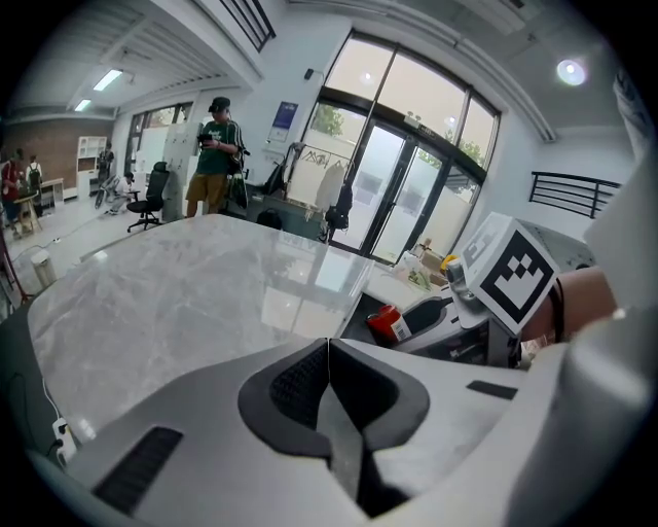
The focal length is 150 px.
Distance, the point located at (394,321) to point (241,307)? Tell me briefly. Approximately 209 millimetres.
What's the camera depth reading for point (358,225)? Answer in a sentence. I'd estimate 2797 millimetres.
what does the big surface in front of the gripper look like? shiny grey marble-look tabletop
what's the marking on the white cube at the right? It has a black and white square fiducial-style marker on it.
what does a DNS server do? translates domain names to IP addresses
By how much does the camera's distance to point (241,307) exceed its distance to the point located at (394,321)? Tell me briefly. 33 millimetres farther.
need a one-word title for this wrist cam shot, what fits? Workshop
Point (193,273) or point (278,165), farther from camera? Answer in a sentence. My answer is point (278,165).
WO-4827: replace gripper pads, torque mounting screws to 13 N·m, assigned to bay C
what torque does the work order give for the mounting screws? 13 N·m
